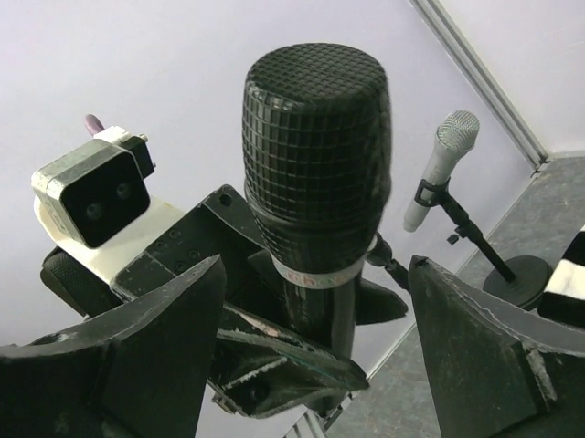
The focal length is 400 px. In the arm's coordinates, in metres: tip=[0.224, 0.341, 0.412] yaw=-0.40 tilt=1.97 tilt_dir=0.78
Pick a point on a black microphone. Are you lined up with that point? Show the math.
Black microphone: pixel (315, 109)
Where the gripper would land, going straight down: (346, 294)
Gap right in the image: about 0.039 m (measured parallel to the ground, though from here the point appears left of the landing spot)
Gap up in the image: about -0.042 m (measured parallel to the ground, though from here the point appears above the landing spot)
Image right, in the arm's axes = (cos(yaw), sin(yaw)) = (cos(-0.40), sin(-0.40)) = (0.921, -0.389)
Image up, in the arm's axes = (-sin(yaw), cos(yaw)) = (0.389, 0.921)
Move = gap right * image right + gap up * image up = 0.039 * (0.921, -0.389) + (-0.042) * (0.389, 0.921) = (0.020, -0.054) m
Goal = tip + move = (0.224, 0.341) + (0.020, -0.054) = (0.244, 0.287) m
Length of the move = sqrt(0.020^2 + (-0.054)^2) = 0.058 m
Lined up (within 0.02 m)? 0.058 >= 0.02, so no
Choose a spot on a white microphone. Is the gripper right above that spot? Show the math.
White microphone: pixel (455, 132)
Where the gripper would land, going straight down: (346, 294)
Gap right in the image: about 0.124 m
Gap up in the image: about 0.331 m
Image right, in the arm's axes = (cos(yaw), sin(yaw)) = (cos(-0.40), sin(-0.40)) = (0.921, -0.389)
Image up, in the arm's axes = (-sin(yaw), cos(yaw)) = (0.389, 0.921)
Move = gap right * image right + gap up * image up = 0.124 * (0.921, -0.389) + 0.331 * (0.389, 0.921) = (0.243, 0.257) m
Goal = tip + move = (0.224, 0.341) + (0.243, 0.257) = (0.467, 0.598) m
Length of the move = sqrt(0.243^2 + 0.257^2) = 0.354 m
Lined up (within 0.02 m)? 0.354 >= 0.02, so no
